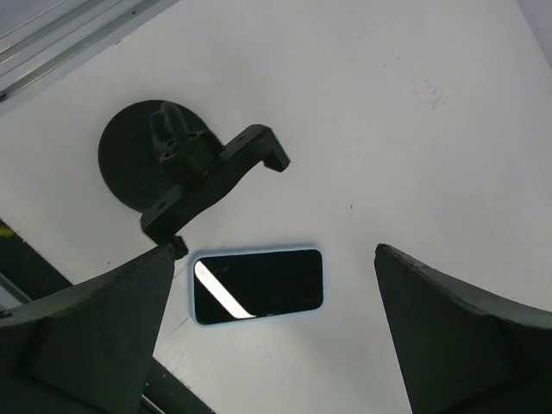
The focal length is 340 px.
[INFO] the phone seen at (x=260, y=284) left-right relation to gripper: left
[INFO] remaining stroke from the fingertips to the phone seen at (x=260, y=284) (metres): 0.091
